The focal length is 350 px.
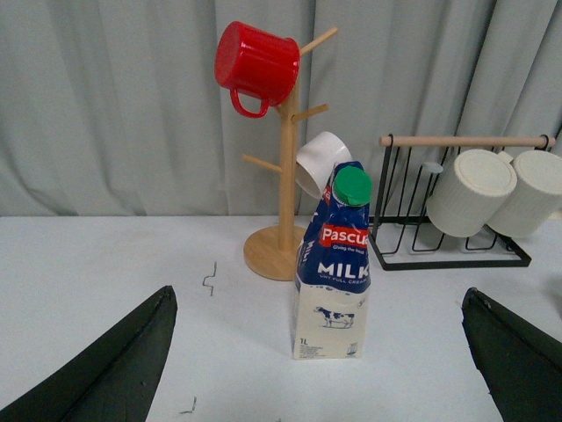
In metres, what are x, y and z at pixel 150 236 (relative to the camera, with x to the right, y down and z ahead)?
(-0.213, 0.034, 0.573)

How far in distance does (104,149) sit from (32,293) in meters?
0.226

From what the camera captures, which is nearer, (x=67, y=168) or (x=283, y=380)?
(x=283, y=380)

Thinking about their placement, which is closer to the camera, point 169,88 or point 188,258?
point 169,88

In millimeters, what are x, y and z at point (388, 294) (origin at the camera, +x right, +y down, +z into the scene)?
(144, 105, 468)

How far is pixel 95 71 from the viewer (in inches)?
18.59

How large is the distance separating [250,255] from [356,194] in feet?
0.891

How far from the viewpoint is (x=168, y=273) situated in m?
0.498

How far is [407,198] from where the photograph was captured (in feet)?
1.954

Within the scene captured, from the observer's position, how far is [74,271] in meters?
0.499

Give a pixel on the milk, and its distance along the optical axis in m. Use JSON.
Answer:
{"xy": [334, 265], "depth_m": 0.295}

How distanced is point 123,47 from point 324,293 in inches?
15.38

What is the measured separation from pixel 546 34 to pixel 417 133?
0.197 meters

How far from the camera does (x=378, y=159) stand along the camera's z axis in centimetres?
56.5

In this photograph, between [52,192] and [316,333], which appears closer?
[316,333]

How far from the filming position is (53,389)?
2.47 inches

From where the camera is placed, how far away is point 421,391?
0.350 metres

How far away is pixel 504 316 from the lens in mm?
85
